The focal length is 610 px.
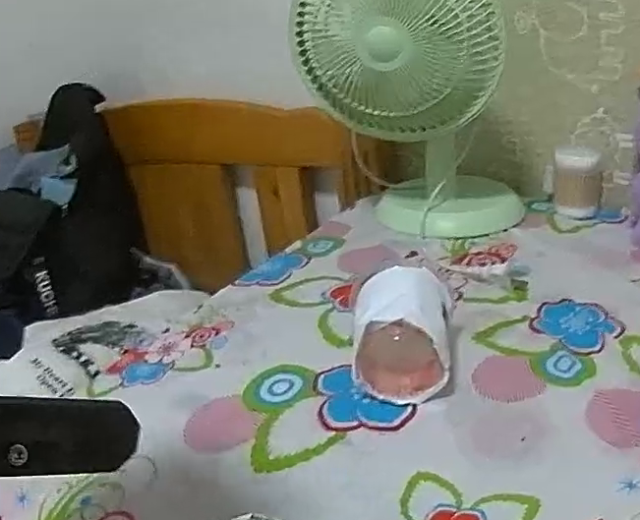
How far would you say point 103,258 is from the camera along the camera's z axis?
3.429 ft

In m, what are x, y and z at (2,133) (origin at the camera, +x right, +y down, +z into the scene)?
(-0.775, -0.346, 1.323)

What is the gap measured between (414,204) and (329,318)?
0.737 ft

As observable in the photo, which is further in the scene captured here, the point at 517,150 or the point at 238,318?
the point at 517,150

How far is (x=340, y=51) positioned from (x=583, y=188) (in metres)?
0.314

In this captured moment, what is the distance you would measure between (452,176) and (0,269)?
796 mm

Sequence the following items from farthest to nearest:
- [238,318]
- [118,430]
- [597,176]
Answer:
1. [597,176]
2. [238,318]
3. [118,430]

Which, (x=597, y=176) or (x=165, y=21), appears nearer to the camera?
(x=597, y=176)

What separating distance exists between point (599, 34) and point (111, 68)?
870 mm

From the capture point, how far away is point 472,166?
77.1cm

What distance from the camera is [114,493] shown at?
1.134 ft

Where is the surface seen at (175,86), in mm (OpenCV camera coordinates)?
(-256, -313, 1020)

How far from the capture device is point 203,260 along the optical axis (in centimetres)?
111.3

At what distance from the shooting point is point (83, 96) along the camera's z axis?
104.8cm

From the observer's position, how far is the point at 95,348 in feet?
2.213

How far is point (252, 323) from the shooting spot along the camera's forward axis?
1.695 feet

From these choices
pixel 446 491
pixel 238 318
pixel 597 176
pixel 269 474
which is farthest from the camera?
pixel 597 176

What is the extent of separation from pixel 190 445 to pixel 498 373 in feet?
0.713

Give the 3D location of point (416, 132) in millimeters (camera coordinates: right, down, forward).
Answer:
(92, -130, 595)

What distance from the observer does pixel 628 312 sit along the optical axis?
1.509ft

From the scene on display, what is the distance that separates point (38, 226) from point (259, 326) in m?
0.629

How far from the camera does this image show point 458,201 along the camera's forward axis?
67.6 cm

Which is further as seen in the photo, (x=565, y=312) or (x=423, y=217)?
(x=423, y=217)
